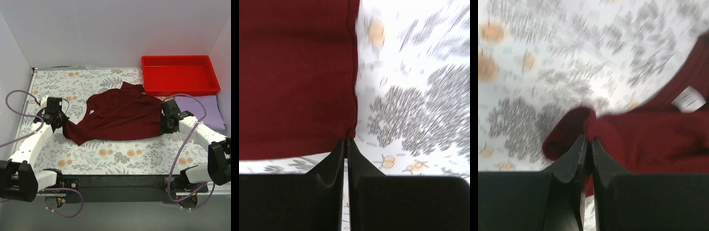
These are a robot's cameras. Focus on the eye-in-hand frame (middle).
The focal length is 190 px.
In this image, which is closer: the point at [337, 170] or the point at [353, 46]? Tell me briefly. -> Looks like the point at [337, 170].
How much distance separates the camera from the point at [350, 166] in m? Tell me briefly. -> Estimated at 0.088 m.
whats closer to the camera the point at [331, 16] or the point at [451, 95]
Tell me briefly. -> The point at [331, 16], I think.
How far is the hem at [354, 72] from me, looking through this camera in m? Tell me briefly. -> 0.145 m from the camera.
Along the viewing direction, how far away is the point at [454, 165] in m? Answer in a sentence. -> I'd say 0.188 m.
